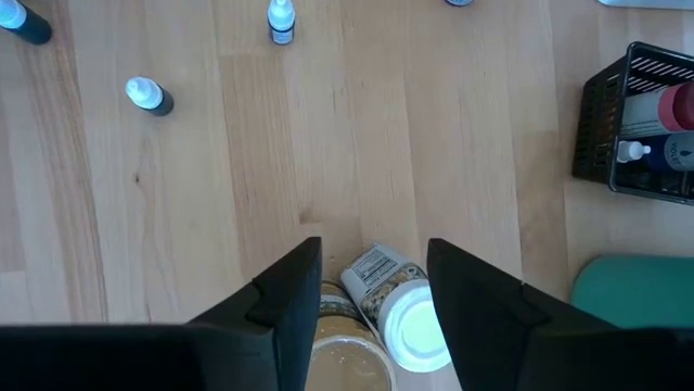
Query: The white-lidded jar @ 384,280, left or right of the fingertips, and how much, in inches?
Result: 0.5 in right
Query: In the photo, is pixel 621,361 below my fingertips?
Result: yes
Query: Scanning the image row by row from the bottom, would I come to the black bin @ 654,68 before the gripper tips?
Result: no
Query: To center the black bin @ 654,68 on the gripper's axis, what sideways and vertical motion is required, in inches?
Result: 9.3 in right, 2.0 in up
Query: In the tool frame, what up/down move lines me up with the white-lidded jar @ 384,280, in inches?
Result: 2.6 in down
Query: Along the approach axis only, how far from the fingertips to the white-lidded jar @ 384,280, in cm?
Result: 8.1 cm
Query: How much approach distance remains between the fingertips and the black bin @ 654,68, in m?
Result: 0.203 m
